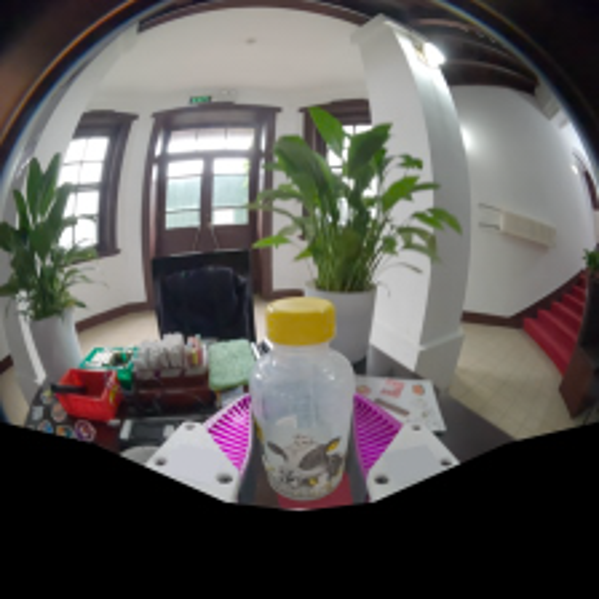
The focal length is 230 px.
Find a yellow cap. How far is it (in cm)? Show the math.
Position in the image: (295, 322)
Endpoints: (266, 320), (332, 320)
Apparent size = 332 − 266 = 66 px
Real size ≈ 2.8 cm
Distance from the camera = focal length × real size / apparent size = 230 × 2.8 / 66 = 9.8 cm
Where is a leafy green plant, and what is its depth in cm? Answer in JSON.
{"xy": [340, 247], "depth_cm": 41.8}
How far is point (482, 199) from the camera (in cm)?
201.5
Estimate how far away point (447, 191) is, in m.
0.903
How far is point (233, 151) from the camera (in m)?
2.850
